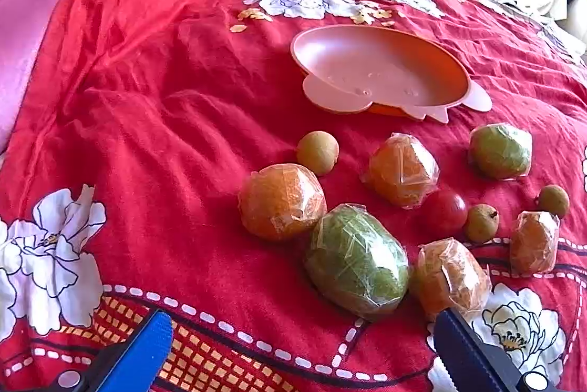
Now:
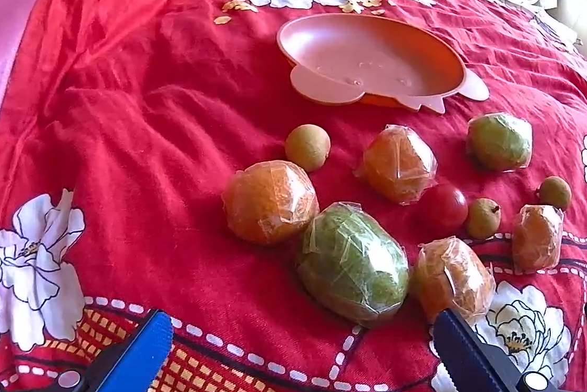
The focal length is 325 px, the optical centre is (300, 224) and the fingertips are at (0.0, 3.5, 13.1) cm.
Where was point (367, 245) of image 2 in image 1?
[370, 243]
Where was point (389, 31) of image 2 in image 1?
[398, 43]
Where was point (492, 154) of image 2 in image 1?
[492, 163]
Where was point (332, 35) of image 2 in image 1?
[344, 46]
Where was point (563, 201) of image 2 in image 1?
[561, 209]
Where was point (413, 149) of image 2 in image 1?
[416, 156]
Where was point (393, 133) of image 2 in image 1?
[397, 141]
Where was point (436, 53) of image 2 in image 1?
[443, 65]
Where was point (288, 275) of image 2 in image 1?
[297, 270]
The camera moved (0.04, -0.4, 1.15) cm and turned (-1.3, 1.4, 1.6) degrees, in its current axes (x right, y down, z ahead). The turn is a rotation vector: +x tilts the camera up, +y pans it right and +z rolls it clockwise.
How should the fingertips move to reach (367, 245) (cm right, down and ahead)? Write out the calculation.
In image 1: (370, 243)
Lens distortion: small
With the camera's turn undone = (370, 243) rotated by (1.3, -1.4, -1.6) degrees = (362, 234)
Disparity in y = 234 − 245 = -11 px
Pixels from centre = 234 − 224 = 10 px
Depth = (focal length × move down − pixels from centre × move ahead) ÷ disparity = (325 × (-0.4) − 10 × 1.15) ÷ (-11) = (-130 − 11.5) ÷ (-11) = -141.5 ÷ (-11) = 12.9 cm
Right of the camera = (x − centre x) × depth ÷ focal length = (367 − 300) × 12.9 ÷ 325 = 2.7 cm
Down from the camera = (y − centre y) × depth ÷ focal length = (245 − 224) × 12.9 ÷ 325 = 0.8 cm
From the fingertips = (right, down, depth) − fingertips = (2.7, 0.8, 12.9) − (0.0, 3.5, 13.1) = (2.7, -2.7, -0.2) cm
Between the fingers? no
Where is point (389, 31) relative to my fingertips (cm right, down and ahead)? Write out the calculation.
In image 1: (398, 43)
Lens distortion: too large to triangulate
Depth by eye ≈ 25.5 cm
Right of the camera ≈ 8.3 cm
Down from the camera ≈ -17.9 cm
From the fingertips = (right, down, depth) − fingertips = (8.3, -17.9, 25.5) − (0.0, 3.5, 13.1) = (8.3, -21.4, 12.4) cm
Between the fingers? no
